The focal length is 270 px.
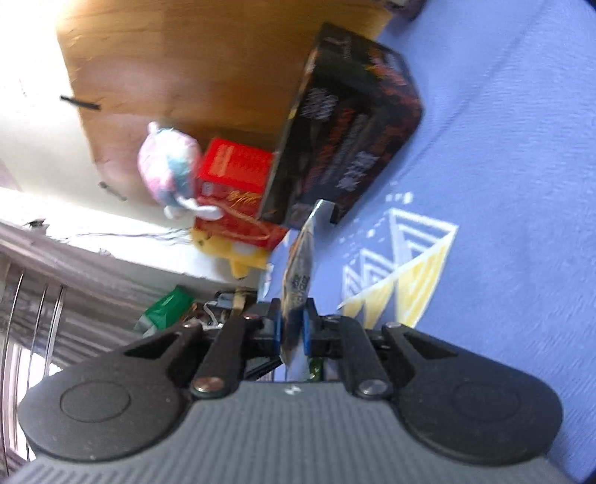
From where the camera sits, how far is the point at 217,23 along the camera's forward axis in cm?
31.1

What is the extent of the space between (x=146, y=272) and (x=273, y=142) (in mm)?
694

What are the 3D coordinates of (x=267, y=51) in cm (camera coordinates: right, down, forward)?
(-3.4, -28.8, 35.7)

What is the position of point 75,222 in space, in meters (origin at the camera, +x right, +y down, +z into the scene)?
(-0.794, -0.062, 0.808)

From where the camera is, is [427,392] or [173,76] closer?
[427,392]

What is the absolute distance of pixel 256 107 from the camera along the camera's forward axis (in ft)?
1.503

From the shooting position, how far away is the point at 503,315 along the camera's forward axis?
2.87 inches

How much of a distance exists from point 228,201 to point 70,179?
0.643 metres

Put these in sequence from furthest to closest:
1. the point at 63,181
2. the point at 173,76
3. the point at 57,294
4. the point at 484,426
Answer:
the point at 57,294
the point at 63,181
the point at 173,76
the point at 484,426

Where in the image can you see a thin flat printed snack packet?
(300, 272)

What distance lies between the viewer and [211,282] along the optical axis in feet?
2.969

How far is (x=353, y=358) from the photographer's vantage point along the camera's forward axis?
0.068 m

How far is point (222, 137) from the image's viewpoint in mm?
533

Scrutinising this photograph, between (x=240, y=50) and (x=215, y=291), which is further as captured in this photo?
(x=215, y=291)

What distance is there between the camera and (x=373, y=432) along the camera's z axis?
4.2cm

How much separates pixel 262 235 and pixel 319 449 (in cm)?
56.8

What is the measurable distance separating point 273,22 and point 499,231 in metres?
0.398

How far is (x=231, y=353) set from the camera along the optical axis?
0.070 m
